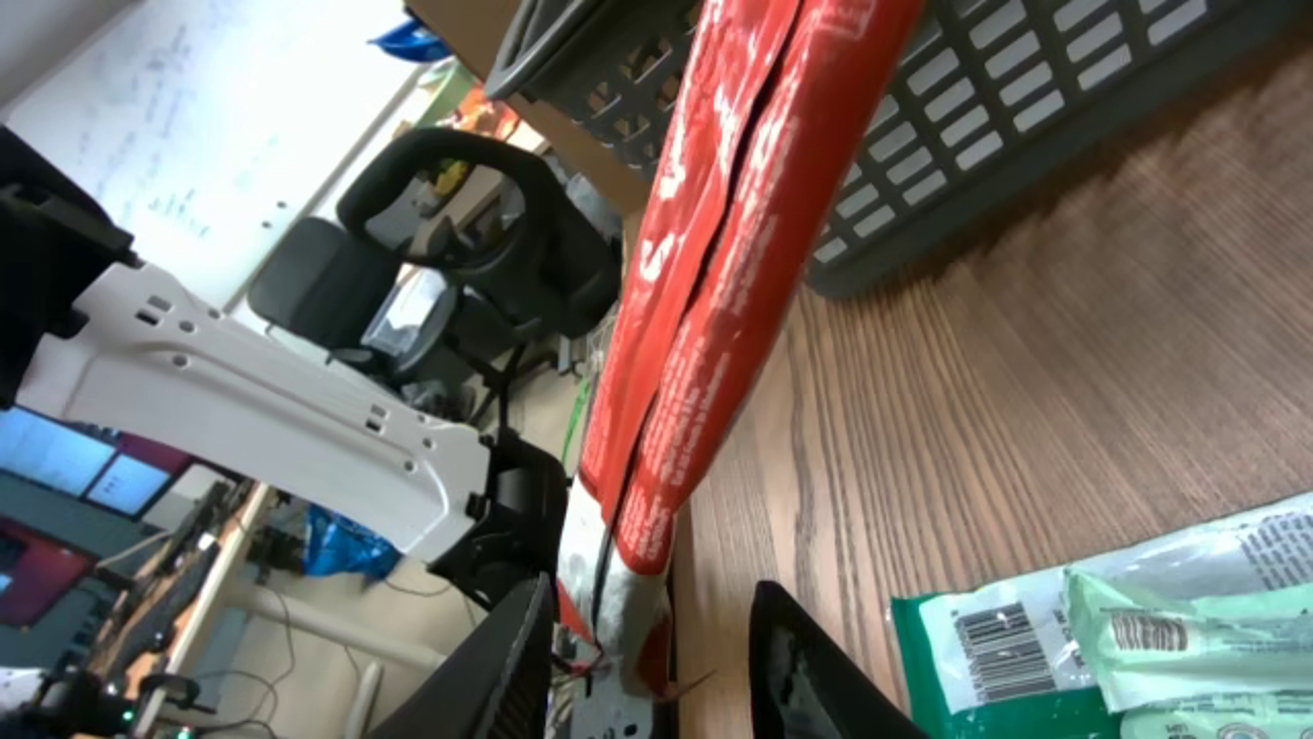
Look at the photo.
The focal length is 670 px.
- need width of the barcode near [996, 633]
I need it in cm. Use a full sentence.
- The true width of the barcode near [996, 633] is 2.8 centimeters.
- Depth to the barcode near [996, 633], please. I need it in cm. Use a full sentence.
- The camera is separated from the barcode near [996, 633] by 28.7 centimeters.
